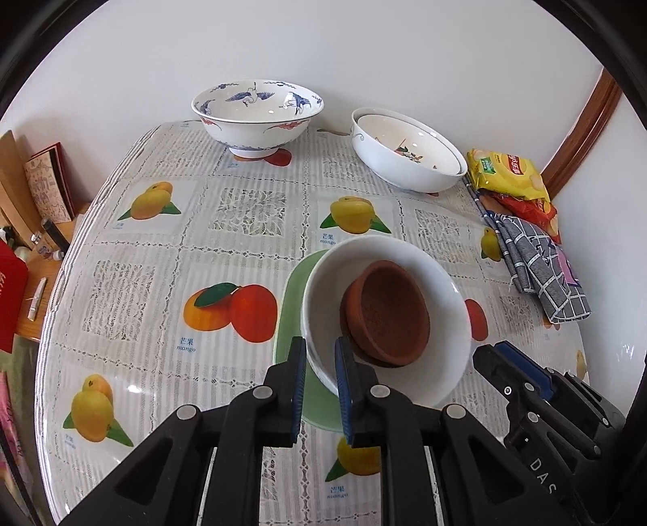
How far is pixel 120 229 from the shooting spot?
0.712 ft

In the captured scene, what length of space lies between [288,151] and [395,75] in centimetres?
25.0

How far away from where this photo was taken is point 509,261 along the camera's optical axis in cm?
31.6

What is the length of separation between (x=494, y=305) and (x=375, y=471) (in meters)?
0.25

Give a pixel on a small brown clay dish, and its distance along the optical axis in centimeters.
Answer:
(386, 314), 16.2 centimeters

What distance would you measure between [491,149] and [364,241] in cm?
54.4

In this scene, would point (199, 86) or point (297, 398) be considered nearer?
point (297, 398)

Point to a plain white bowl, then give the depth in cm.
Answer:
[320, 295], 15.4 cm

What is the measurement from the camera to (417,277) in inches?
7.18

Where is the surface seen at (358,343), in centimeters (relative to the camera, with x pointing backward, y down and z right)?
(-14.3, 3.6, 2.3)

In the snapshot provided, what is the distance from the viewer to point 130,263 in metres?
0.20

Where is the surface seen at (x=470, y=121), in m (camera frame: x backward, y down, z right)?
(-0.377, -0.344, 0.322)

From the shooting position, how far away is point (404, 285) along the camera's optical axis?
0.17 meters

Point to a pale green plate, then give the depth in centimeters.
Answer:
(289,300), 17.0 centimeters

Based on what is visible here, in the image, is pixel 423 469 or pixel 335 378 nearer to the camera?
pixel 423 469

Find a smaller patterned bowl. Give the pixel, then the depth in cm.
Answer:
(409,142), 38.5 cm

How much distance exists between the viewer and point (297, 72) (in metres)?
0.31

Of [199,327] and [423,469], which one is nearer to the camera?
[423,469]

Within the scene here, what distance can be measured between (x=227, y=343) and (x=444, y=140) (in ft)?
1.51

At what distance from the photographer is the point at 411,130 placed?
374 millimetres

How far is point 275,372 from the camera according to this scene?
91mm
